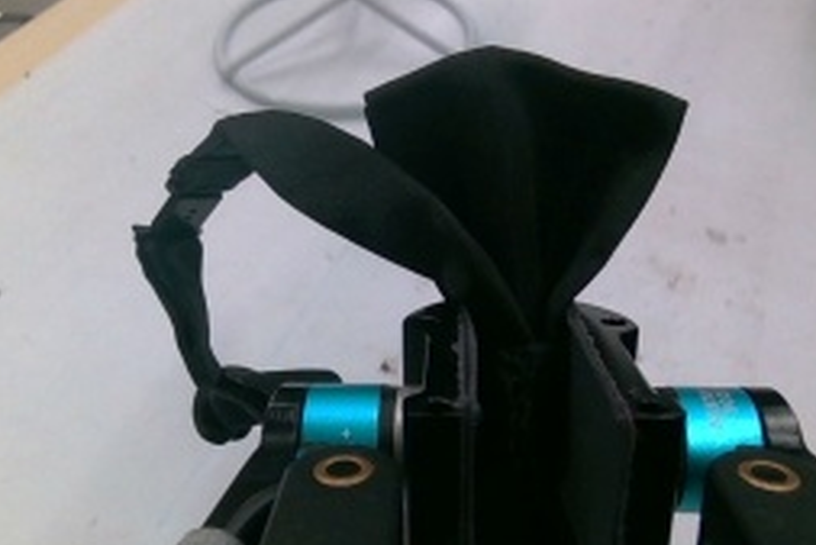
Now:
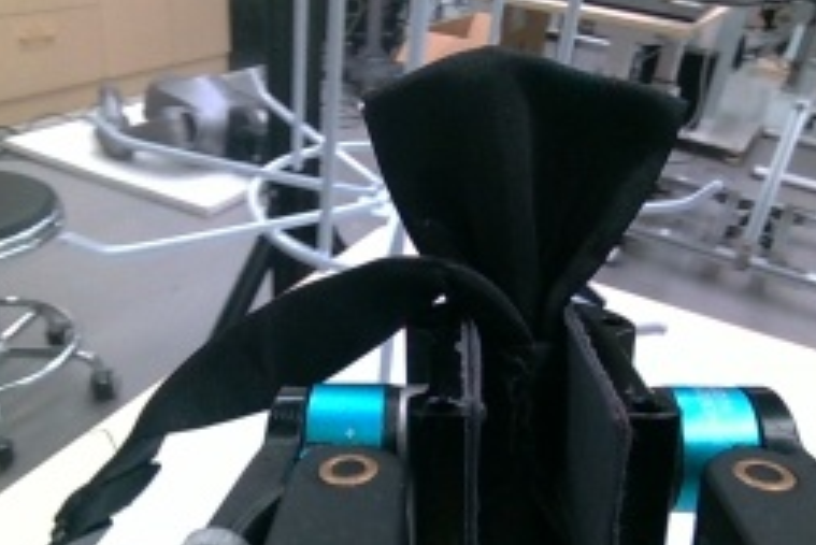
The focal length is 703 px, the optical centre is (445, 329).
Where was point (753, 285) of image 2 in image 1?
out of view
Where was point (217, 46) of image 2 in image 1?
out of view
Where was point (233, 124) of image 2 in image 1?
out of view
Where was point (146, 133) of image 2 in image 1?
out of view
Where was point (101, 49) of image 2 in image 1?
out of view
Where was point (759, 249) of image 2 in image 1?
out of view
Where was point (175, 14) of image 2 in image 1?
out of view
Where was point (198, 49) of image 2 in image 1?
out of view
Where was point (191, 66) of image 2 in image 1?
out of view
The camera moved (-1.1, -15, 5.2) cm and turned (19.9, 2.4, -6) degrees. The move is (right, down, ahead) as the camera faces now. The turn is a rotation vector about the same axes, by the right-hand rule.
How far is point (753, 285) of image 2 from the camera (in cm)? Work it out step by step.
Match in image 1: out of view, so can't triangulate
Depth by eye ~ 209.0 cm
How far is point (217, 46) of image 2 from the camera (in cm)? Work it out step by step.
Match in image 1: out of view, so can't triangulate
Depth by eye ~ 312.7 cm
